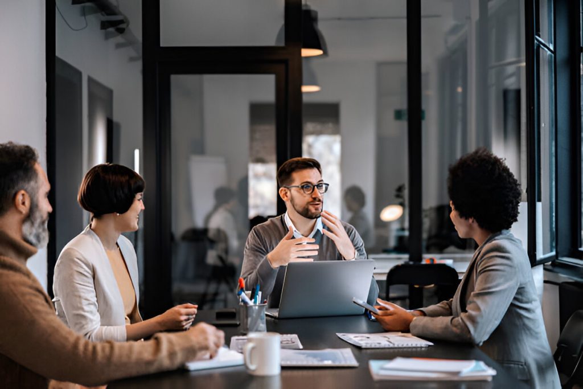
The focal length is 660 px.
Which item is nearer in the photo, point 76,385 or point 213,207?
point 76,385

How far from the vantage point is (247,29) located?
4.70 m

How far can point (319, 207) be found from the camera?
3.26 meters

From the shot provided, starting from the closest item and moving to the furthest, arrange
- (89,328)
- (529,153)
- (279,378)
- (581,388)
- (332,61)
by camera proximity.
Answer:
(279,378)
(89,328)
(581,388)
(529,153)
(332,61)

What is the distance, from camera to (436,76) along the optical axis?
692 cm

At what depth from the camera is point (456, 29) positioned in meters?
6.34

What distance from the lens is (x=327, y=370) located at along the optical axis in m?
1.78

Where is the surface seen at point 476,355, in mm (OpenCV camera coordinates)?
(544, 475, 1949)

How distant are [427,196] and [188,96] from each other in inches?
125

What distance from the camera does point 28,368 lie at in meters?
1.64

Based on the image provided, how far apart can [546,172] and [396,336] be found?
2.65m

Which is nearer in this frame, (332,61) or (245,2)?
(245,2)

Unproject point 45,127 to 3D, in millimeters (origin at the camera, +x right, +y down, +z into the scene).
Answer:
(-1736, -474, 4664)

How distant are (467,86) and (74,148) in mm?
3807

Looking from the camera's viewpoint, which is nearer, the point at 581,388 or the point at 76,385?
the point at 76,385

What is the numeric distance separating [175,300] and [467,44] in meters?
3.63

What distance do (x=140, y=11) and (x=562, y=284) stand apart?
132 inches

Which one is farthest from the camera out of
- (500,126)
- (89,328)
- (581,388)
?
(500,126)

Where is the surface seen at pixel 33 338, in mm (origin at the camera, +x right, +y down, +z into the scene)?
(-619, 345, 1586)

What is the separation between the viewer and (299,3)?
4.61 meters

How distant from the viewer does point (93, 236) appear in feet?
7.88

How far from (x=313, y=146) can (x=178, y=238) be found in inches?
115

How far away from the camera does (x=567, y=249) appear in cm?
458
